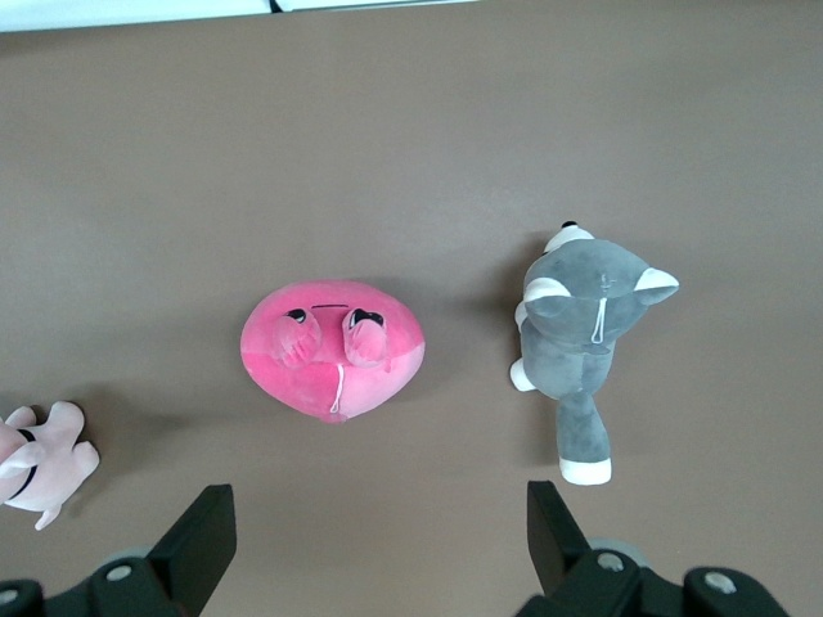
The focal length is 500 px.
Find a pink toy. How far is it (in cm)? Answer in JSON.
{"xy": [331, 347], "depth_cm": 44.5}
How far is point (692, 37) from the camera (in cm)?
57.6
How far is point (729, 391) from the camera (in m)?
0.622
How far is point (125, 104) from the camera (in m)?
0.571
